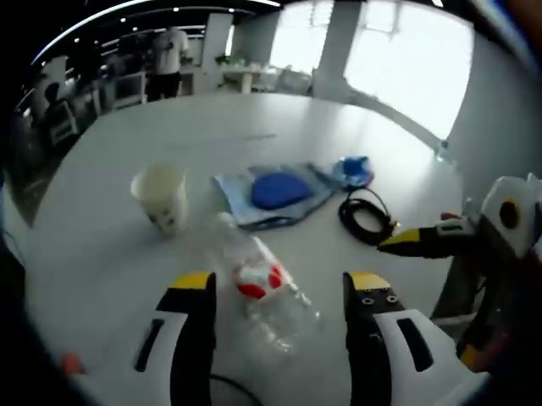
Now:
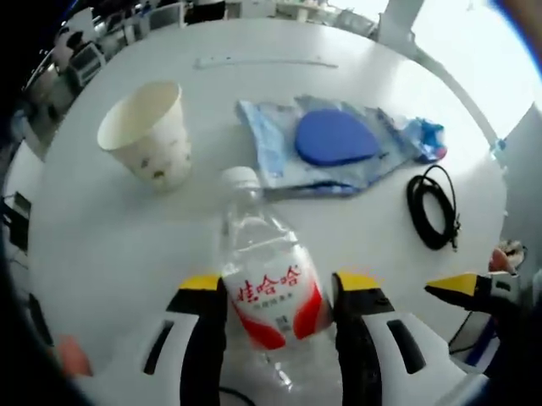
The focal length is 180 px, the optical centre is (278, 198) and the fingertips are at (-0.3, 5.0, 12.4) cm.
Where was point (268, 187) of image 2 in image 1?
[239, 224]
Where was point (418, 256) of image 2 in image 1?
[361, 252]
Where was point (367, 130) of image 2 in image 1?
[299, 180]
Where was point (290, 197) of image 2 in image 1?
[253, 230]
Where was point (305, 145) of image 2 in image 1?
[258, 198]
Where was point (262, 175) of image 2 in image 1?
[234, 218]
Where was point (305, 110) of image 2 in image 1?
[256, 176]
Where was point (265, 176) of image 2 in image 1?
[236, 218]
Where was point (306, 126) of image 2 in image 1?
[258, 186]
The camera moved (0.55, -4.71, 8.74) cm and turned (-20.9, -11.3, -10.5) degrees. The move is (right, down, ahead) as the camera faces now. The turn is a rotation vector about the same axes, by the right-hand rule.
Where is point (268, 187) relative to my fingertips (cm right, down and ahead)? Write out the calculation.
In image 1: (239, 224)
Lens distortion: small
Corrected for the turn = (239, 224) rotated by (20.9, 11.3, 10.5) degrees = (277, 153)
Disparity in y = 153 - 187 = -34 px
Pixels from centre = 153 - 198 = -45 px
Depth = (focal length · move down - pixels from centre · move ahead) / disparity = (180 · (-4.71) - (-45) · 8.74) / (-34) = (-847.8 - (-393.3)) / (-34) = -454.5 / (-34) = 13.4 cm
Right of the camera = (x - centre x) · depth / focal length = (268 - 278) · 13.4 / 180 = -0.7 cm
Down from the camera = (y - centre y) · depth / focal length = (187 - 198) · 13.4 / 180 = -0.8 cm
Offset = (right, down, depth) - fingertips = (-0.7, -0.8, 13.4) - (-0.3, 5.0, 12.4) = (-0.4, -5.8, 1.0) cm
Would closing now pinch that exact spot? no
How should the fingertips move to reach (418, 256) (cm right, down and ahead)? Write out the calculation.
In image 1: (361, 252)
Lens distortion: too large to triangulate
Depth by eye ≈ 15.4 cm
Right of the camera ≈ 16.3 cm
Down from the camera ≈ 6.8 cm
Offset = (right, down, depth) - fingertips = (16.3, 6.8, 15.4) - (-0.3, 5.0, 12.4) = (16.6, 1.8, 3.0) cm
Would closing now pinch that exact spot? no
